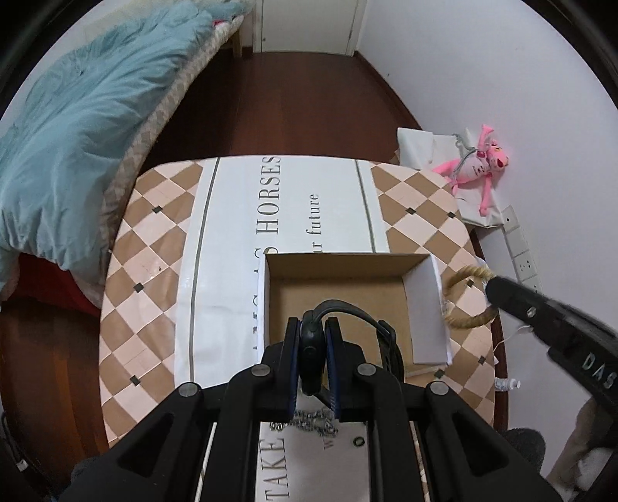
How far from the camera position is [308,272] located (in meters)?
0.264

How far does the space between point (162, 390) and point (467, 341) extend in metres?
0.404

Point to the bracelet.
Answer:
[469, 297]

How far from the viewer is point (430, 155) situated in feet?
2.570

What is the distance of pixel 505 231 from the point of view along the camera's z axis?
0.648 m

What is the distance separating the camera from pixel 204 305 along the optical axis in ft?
0.839

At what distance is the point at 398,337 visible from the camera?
0.263 meters

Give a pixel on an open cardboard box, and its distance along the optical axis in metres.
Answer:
(425, 301), 0.242 metres

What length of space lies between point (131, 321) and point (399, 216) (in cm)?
40.3

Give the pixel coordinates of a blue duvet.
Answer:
(77, 128)

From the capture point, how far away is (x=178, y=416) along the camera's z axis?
4.9cm

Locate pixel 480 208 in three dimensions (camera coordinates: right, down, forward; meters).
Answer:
(0.625, -0.201, 0.693)

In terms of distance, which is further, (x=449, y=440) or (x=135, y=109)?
(x=135, y=109)

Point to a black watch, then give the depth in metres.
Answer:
(311, 347), 0.095 metres

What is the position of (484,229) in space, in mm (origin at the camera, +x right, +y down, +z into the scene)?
(695, -135, 757)

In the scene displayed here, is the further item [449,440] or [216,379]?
[216,379]

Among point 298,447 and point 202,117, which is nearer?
point 298,447

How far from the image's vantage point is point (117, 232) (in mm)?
345

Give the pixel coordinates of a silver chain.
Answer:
[313, 421]

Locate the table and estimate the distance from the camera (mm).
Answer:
(154, 239), 278 mm

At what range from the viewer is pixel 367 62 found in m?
1.439

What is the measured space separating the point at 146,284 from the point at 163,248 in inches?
2.15

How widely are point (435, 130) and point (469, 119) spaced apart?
0.263 meters
